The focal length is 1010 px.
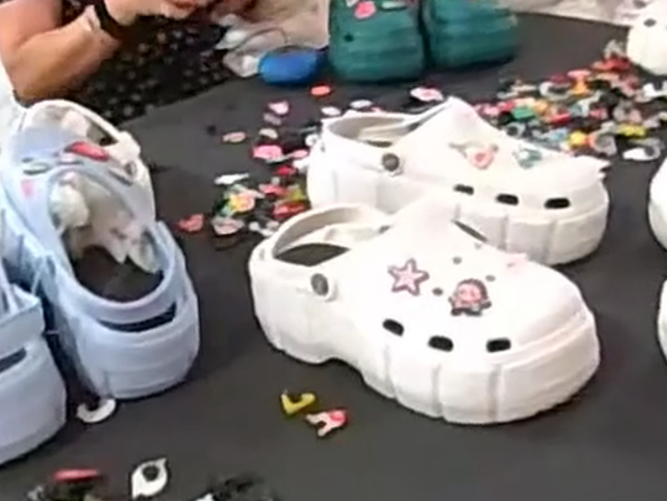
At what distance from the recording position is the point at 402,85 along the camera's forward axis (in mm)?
1311

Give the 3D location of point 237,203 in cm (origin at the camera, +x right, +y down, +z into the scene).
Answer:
(-9.7, -4.7, 99.8)

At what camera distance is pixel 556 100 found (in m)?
1.185

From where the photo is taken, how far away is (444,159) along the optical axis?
33.76 inches

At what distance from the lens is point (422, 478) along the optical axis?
0.672m

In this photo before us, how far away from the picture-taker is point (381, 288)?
685mm

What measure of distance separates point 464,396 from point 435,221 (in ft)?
0.431

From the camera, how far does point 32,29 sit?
4.951ft

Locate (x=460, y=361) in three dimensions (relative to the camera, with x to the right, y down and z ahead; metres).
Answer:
(0.078, 0.068, 0.652)

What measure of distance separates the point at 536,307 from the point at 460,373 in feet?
0.214

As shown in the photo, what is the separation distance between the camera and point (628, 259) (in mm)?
865

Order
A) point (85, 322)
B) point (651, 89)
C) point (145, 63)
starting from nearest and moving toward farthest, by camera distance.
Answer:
1. point (85, 322)
2. point (651, 89)
3. point (145, 63)

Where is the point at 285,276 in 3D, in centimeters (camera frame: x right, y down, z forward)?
(-3.6, 1.7, 72.3)

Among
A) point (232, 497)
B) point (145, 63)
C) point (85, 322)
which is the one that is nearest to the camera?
point (232, 497)

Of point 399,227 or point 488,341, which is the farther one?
point 399,227

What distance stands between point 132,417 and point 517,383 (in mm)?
342

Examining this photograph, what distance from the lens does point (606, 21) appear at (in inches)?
64.07

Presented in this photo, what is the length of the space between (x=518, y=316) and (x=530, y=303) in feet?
0.044

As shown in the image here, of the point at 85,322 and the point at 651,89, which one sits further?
the point at 651,89

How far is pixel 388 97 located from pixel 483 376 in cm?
71.8

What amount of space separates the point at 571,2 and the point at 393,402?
1.127 meters

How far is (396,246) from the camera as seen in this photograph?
706 millimetres
